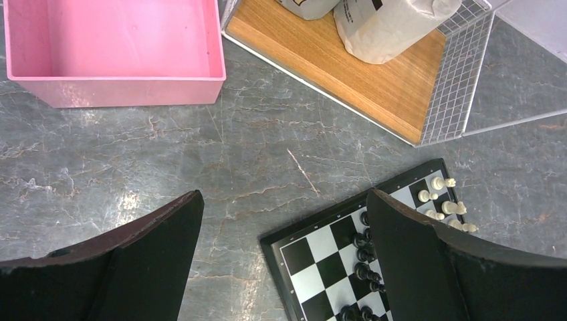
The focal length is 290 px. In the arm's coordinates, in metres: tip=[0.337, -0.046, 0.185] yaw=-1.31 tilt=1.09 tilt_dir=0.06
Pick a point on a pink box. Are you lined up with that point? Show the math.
Pink box: pixel (101, 53)
Where the gripper would land if lowered straight down: (228, 204)
Gap right in the picture ≈ -0.131 m
Gap up in the picture ≈ 0.146 m
Picture right, in the arm's axes = (cos(yaw), sin(yaw)) = (cos(-1.31), sin(-1.31)) = (0.258, -0.966)
Picture up, in the arm's axes = (-sin(yaw), cos(yaw)) = (0.966, 0.258)
Move = gap right * picture right + gap up * picture up = -0.131 * (0.258, -0.966) + 0.146 * (0.966, 0.258) = (0.107, 0.164) m
Goal = tip + move = (0.337, -0.046) + (0.107, 0.164) = (0.444, 0.118) m
Length of the move = sqrt(0.107^2 + 0.164^2) = 0.196 m
Lined up (within 0.02 m)? 0.196 >= 0.02, so no
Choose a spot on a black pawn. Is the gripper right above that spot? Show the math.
Black pawn: pixel (359, 240)
Where the gripper would land if lowered straight down: (228, 204)
Gap right in the picture ≈ 0.151 m
Gap up in the picture ≈ -0.041 m
Picture right, in the arm's axes = (cos(yaw), sin(yaw)) = (cos(-1.31), sin(-1.31)) = (0.258, -0.966)
Picture up, in the arm's axes = (-sin(yaw), cos(yaw)) = (0.966, 0.258)
Move = gap right * picture right + gap up * picture up = 0.151 * (0.258, -0.966) + (-0.041) * (0.966, 0.258) = (-0.001, -0.156) m
Goal = tip + move = (0.337, -0.046) + (-0.001, -0.156) = (0.336, -0.202) m
Length of the move = sqrt((-0.001)^2 + (-0.156)^2) = 0.156 m
Lined up (within 0.02 m)? 0.156 >= 0.02, so no
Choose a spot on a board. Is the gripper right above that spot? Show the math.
Board: pixel (309, 250)
Where the gripper would land if lowered straight down: (228, 204)
Gap right in the picture ≈ 0.088 m
Gap up in the picture ≈ -0.050 m
Picture right, in the arm's axes = (cos(yaw), sin(yaw)) = (cos(-1.31), sin(-1.31)) = (0.258, -0.966)
Picture up, in the arm's axes = (-sin(yaw), cos(yaw)) = (0.966, 0.258)
Move = gap right * picture right + gap up * picture up = 0.088 * (0.258, -0.966) + (-0.050) * (0.966, 0.258) = (-0.026, -0.098) m
Goal = tip + move = (0.337, -0.046) + (-0.026, -0.098) = (0.311, -0.144) m
Length of the move = sqrt((-0.026)^2 + (-0.098)^2) = 0.101 m
Lined up (within 0.02 m)? 0.101 >= 0.02, so no
